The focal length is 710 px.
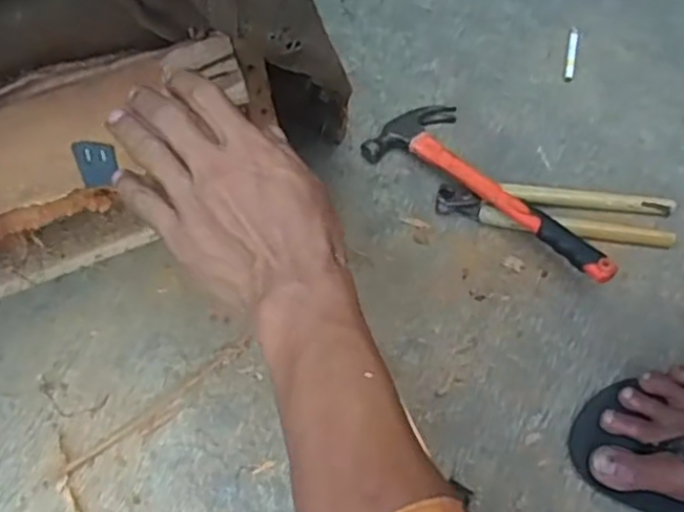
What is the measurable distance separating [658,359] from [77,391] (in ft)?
1.684

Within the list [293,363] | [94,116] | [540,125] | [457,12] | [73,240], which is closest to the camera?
[293,363]

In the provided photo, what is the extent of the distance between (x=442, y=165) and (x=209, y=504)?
1.231ft

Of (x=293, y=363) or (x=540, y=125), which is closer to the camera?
(x=293, y=363)

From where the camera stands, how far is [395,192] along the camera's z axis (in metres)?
0.711

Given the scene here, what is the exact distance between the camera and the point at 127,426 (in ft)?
2.021

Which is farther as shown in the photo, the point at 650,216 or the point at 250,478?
the point at 650,216

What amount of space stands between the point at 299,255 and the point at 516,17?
1.822ft

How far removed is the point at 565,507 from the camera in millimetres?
573

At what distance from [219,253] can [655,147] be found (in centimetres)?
52.2

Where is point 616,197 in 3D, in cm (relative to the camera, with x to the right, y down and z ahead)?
(26.1, -5.6, 67.9)

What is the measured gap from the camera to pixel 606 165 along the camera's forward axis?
710 mm

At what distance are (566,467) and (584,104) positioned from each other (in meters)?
0.377

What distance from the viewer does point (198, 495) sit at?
589 millimetres

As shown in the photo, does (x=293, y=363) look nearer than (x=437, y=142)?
Yes

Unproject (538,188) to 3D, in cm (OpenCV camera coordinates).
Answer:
(18.9, -6.5, 68.5)

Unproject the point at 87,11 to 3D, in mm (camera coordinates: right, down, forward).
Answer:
(-152, -147, 426)

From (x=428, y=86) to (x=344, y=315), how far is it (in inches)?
18.64

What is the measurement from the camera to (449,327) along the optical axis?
2.110 feet

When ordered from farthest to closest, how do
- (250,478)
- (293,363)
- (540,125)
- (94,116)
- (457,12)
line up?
(457,12), (540,125), (250,478), (94,116), (293,363)

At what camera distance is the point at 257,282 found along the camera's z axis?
1.230ft

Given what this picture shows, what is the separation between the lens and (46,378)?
0.638 meters

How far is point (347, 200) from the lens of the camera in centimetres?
70.5
